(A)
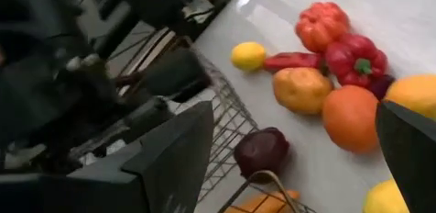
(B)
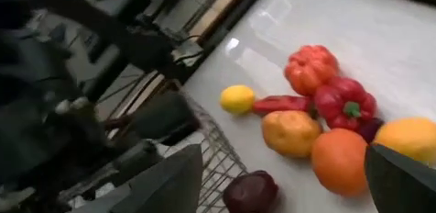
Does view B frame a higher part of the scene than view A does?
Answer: yes
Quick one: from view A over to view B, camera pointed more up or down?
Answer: up
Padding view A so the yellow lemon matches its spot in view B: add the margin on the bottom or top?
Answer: top
